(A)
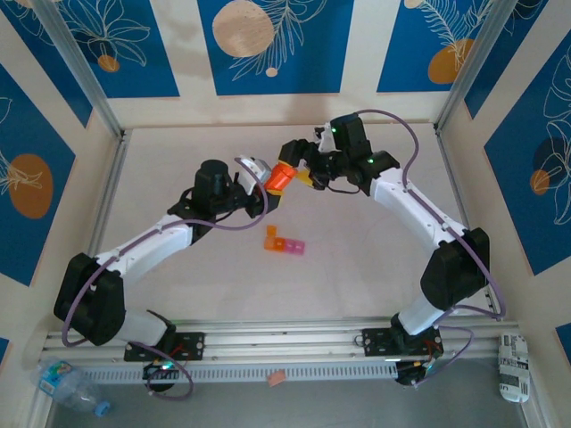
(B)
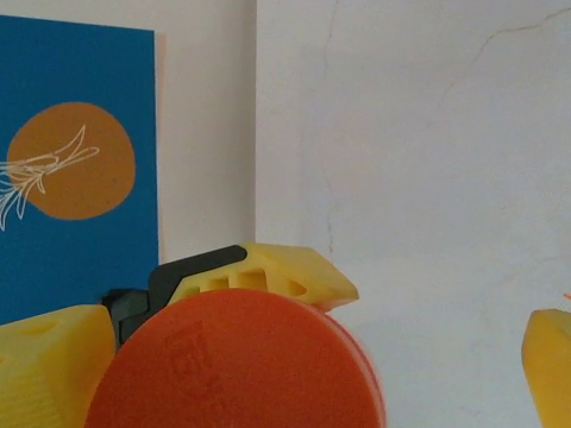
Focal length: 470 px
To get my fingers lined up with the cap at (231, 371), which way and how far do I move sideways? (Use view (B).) 15 millimeters left.
